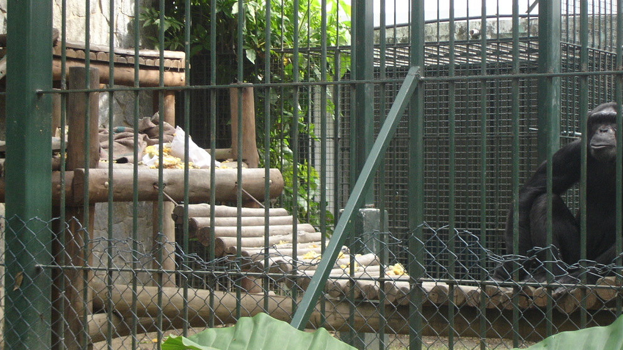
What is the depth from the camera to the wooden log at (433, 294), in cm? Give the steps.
Edges: (422, 287), (448, 287)
Physical size parallel to the image plane ≈ 12.5 cm
Size in the image = 448 - 422 = 26 px
Focal length ≈ 760 px
Depth = focal length · physical size / size in the image = 760 · 12.5 / 26 = 365.4 cm
